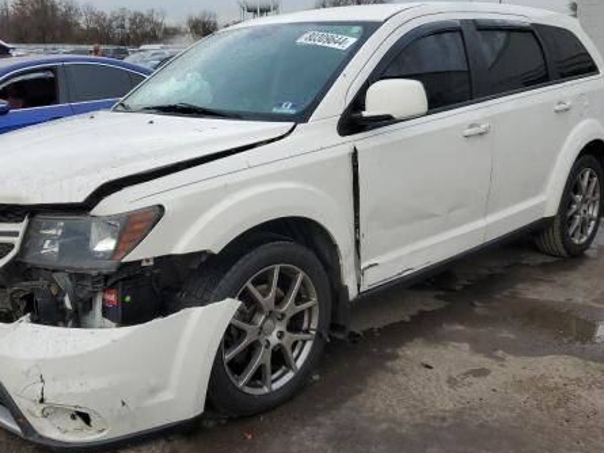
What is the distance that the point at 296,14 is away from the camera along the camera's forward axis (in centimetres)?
418

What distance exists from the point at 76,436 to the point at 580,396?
2313mm

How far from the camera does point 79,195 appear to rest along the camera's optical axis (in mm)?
2476

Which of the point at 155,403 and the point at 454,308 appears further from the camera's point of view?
the point at 454,308

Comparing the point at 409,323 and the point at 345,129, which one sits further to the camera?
the point at 409,323

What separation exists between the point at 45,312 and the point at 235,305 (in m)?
0.73

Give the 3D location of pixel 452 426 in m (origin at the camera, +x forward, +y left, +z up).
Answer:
(3.02, -0.67, -0.89)

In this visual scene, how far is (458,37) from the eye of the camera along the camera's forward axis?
13.2 feet

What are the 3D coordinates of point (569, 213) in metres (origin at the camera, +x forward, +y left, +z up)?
(5.17, -2.01, 0.10)

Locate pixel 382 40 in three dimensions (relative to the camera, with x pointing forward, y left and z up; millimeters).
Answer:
(3537, -417, 973)

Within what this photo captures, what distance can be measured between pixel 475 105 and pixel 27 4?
2629 inches

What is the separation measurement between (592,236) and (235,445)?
379 centimetres

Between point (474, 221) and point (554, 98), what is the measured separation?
1.21 metres

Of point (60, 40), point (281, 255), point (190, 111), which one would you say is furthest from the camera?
point (60, 40)

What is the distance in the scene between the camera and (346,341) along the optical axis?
3.88m

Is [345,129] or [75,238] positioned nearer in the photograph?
[75,238]

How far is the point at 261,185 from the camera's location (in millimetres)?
2872

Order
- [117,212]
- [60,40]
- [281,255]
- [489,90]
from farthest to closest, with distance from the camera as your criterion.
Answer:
[60,40]
[489,90]
[281,255]
[117,212]

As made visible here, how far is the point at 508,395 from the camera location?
130 inches

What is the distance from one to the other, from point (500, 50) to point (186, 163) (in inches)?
99.4

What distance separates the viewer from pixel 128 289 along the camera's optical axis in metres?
2.48

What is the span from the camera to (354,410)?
124 inches

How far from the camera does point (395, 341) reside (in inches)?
154
